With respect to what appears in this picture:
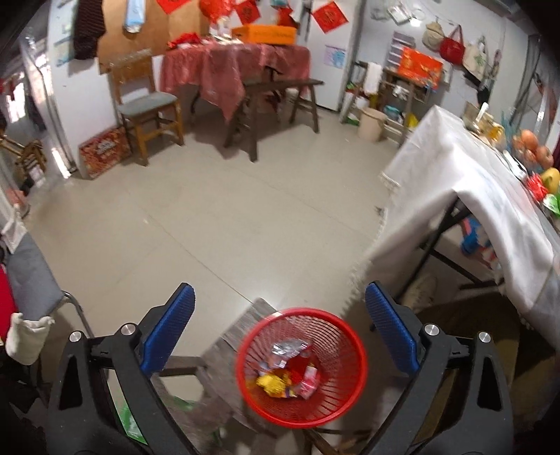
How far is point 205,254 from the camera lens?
881 millimetres

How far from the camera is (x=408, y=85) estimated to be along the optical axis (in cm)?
152.5

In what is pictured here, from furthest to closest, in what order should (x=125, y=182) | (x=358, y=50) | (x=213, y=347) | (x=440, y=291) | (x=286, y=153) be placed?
1. (x=358, y=50)
2. (x=286, y=153)
3. (x=125, y=182)
4. (x=440, y=291)
5. (x=213, y=347)

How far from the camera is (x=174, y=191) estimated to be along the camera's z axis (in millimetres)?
1130

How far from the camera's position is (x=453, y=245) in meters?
1.063

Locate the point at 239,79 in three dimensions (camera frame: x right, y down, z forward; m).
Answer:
(-0.236, -0.821, 1.003)

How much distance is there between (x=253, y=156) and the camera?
1379 mm

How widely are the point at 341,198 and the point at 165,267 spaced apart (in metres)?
1.002

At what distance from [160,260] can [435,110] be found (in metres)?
1.262

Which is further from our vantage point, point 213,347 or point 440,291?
point 440,291

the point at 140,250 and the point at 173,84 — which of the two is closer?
the point at 140,250

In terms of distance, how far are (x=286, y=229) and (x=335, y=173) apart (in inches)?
24.60

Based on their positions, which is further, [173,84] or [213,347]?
[173,84]

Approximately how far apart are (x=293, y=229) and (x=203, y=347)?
65.9cm

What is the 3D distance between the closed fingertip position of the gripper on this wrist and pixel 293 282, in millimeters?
743

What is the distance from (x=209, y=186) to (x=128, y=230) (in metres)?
0.523

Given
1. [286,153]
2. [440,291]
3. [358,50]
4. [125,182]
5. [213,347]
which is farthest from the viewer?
[358,50]

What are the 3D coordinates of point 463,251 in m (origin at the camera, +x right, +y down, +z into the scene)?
(1.196, 0.177, 1.030)

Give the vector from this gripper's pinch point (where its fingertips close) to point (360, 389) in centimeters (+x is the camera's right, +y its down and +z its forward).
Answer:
(12.5, 22.5, 11.8)

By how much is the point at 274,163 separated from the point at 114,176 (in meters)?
1.184

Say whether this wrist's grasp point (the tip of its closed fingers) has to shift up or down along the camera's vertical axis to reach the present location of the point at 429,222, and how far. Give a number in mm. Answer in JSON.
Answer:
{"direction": "up", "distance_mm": 38}

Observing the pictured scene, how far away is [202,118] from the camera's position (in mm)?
1857

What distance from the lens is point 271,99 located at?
187.9 centimetres

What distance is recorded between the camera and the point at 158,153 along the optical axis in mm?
1391

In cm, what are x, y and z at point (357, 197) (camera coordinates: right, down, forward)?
(46.6, -16.9, 125.3)

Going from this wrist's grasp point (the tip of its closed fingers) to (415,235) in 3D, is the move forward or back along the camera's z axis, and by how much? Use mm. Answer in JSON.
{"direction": "forward", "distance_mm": 133}

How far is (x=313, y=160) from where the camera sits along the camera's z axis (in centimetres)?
146.9
